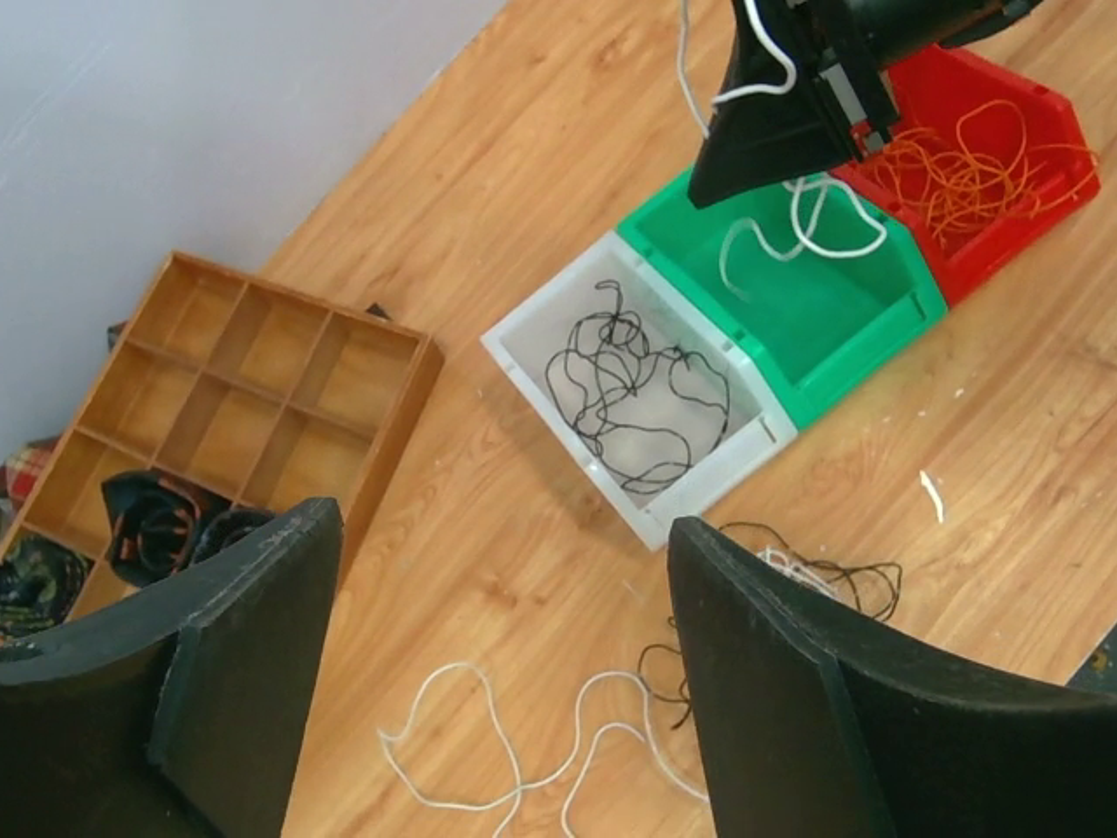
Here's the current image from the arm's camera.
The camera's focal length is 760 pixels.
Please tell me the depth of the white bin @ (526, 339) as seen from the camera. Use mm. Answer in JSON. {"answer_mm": 543}
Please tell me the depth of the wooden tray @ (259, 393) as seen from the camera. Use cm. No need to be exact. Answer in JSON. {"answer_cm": 62}
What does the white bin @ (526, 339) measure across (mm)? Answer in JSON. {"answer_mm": 118}
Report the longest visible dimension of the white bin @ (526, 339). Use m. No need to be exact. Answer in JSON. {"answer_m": 0.18}
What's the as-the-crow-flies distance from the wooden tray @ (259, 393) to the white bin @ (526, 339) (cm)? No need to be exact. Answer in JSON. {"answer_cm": 23}
